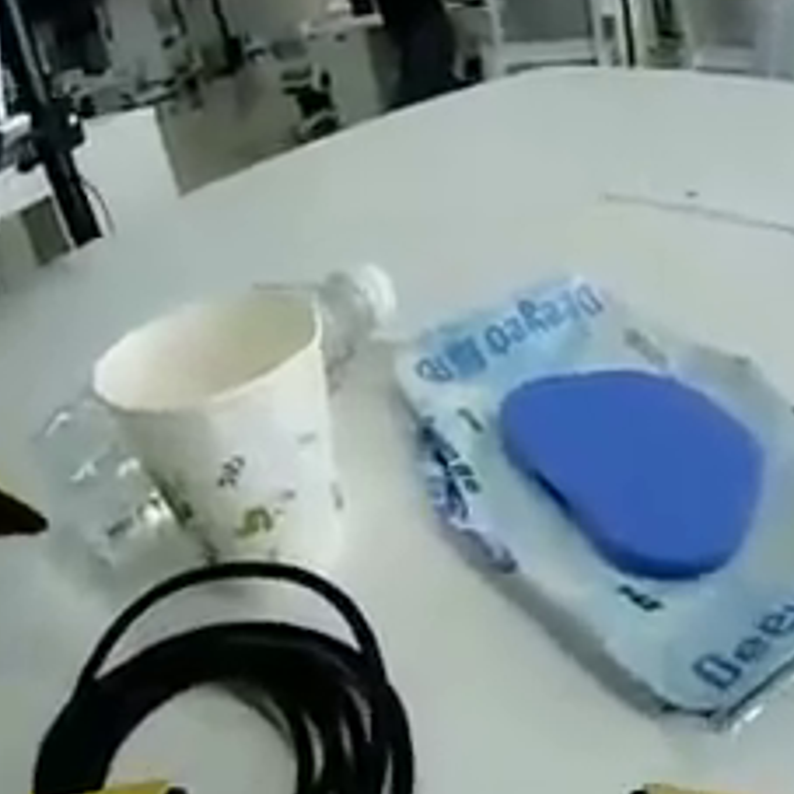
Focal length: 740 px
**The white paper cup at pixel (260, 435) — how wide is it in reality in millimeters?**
55 mm or so.

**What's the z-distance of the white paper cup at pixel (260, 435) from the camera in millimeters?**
Somewhere near 194 mm.

